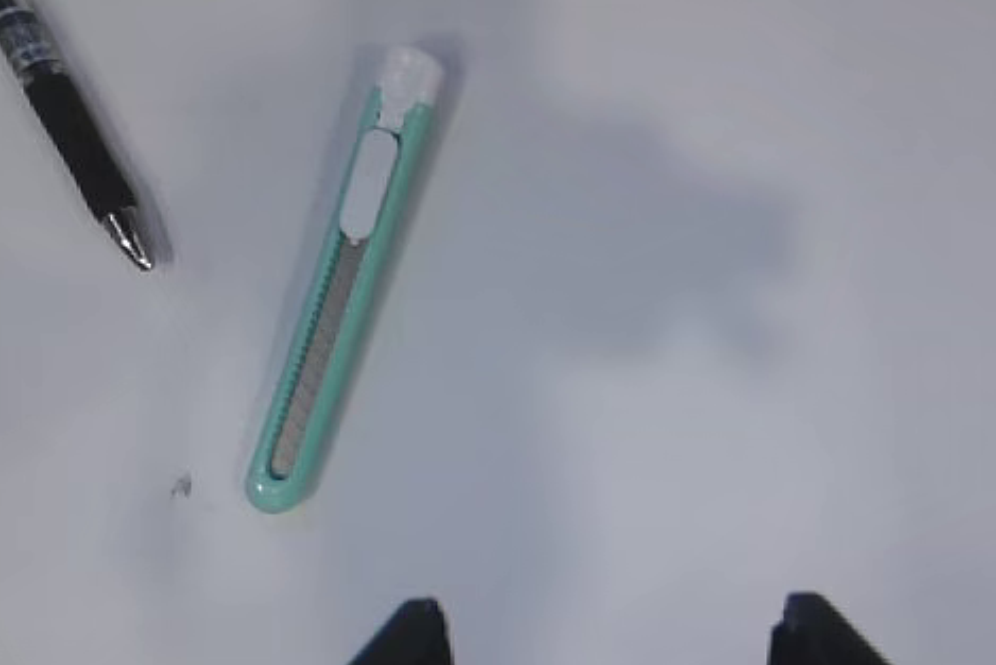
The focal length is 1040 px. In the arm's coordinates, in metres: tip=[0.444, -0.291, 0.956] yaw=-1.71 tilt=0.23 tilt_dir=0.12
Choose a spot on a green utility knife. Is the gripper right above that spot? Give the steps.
Green utility knife: pixel (391, 134)
Where the gripper would land: (630, 380)
Offset right in the picture ≈ -0.061 m
Offset up in the picture ≈ 0.064 m
Picture right, in the arm's axes = (cos(yaw), sin(yaw)) = (cos(-1.71), sin(-1.71)) = (-0.139, -0.990)
Picture up, in the arm's axes = (-sin(yaw), cos(yaw)) = (0.990, -0.139)
Move = offset right × picture right + offset up × picture up = -0.061 × (-0.139, -0.990) + 0.064 × (0.990, -0.139) = (0.072, 0.051) m
Goal = tip + move = (0.444, -0.291) + (0.072, 0.051) = (0.516, -0.240) m
Length of the move = √(0.072² + 0.051²) = 0.088 m
Lined up (within 0.02 m)? 0.088 ≥ 0.02, so no
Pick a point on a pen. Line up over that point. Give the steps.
Pen: pixel (113, 188)
Where the gripper would land: (630, 380)
Offset right in the picture ≈ -0.135 m
Offset up in the picture ≈ 0.050 m
Picture right, in the arm's axes = (cos(yaw), sin(yaw)) = (cos(-1.71), sin(-1.71)) = (-0.139, -0.990)
Picture up, in the arm's axes = (-sin(yaw), cos(yaw)) = (0.990, -0.139)
Move = offset right × picture right + offset up × picture up = -0.135 × (-0.139, -0.990) + 0.050 × (0.990, -0.139) = (0.068, 0.127) m
Goal = tip + move = (0.444, -0.291) + (0.068, 0.127) = (0.512, -0.164) m
Length of the move = √(0.068² + 0.127²) = 0.144 m
Lined up to begin with (within 0.02 m)? 0.144 ≥ 0.02, so no
